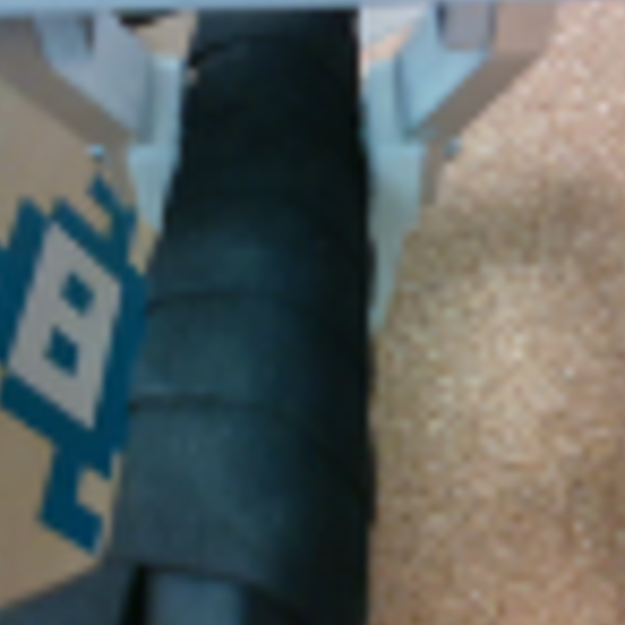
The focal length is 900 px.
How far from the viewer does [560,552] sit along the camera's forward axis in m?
0.238

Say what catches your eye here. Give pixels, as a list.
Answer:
- black handle (261, 346)
- blue-and-white patterned marker (38, 329)

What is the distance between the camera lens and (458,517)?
0.258 metres

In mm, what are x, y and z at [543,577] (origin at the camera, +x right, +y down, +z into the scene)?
(60, 69, 237)

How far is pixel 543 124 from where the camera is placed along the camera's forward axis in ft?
1.073

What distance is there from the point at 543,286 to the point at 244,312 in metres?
0.187

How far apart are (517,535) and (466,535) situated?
15 millimetres

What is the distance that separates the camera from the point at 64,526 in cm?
19.2

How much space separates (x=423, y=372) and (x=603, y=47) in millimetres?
146

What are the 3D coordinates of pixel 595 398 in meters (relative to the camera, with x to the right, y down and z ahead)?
(0.081, 0.024, 0.258)

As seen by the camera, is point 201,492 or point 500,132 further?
point 500,132

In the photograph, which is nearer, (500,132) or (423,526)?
(423,526)

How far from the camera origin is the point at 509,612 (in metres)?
0.237

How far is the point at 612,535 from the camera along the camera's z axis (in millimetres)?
234

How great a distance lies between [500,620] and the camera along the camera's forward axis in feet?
0.777

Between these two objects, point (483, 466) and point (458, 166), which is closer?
point (483, 466)

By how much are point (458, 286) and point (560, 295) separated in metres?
0.036

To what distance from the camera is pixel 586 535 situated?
0.237 metres
